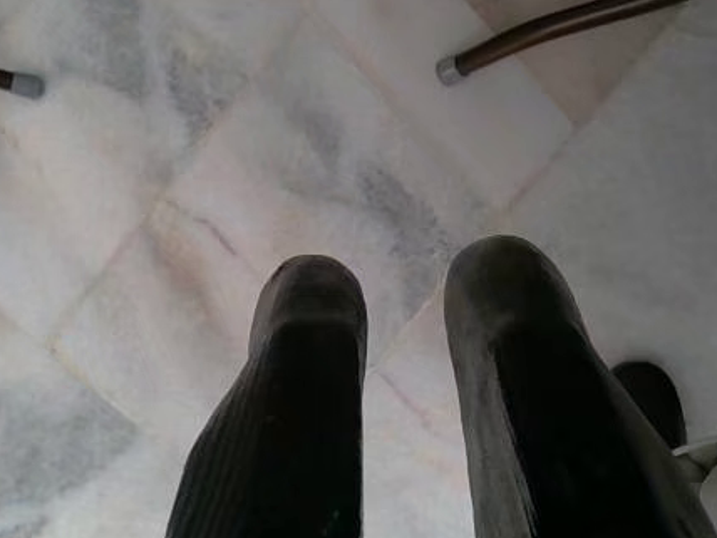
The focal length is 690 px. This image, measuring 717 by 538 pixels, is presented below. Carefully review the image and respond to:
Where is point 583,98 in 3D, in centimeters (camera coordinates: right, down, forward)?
(21.5, -16.4, 65.4)

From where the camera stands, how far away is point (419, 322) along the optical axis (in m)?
0.678

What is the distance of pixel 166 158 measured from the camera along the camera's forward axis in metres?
0.713

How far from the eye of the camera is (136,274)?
71.4 centimetres

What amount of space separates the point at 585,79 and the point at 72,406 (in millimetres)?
615

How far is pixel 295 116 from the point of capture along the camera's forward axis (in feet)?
2.283

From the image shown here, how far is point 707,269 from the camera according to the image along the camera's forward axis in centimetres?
64.6

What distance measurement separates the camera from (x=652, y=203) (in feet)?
2.187

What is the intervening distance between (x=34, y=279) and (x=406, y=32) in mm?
468

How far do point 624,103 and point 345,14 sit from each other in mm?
294

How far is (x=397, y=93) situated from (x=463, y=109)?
67mm

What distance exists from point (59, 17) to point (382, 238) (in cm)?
43.3

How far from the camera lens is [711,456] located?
0.318 metres

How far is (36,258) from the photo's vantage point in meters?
0.733

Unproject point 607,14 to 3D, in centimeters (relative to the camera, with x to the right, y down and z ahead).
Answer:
(20.6, -21.2, 56.5)

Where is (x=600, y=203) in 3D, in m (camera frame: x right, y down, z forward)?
(0.239, -0.065, 0.680)

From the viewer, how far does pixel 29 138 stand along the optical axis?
740mm

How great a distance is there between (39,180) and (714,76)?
702 millimetres
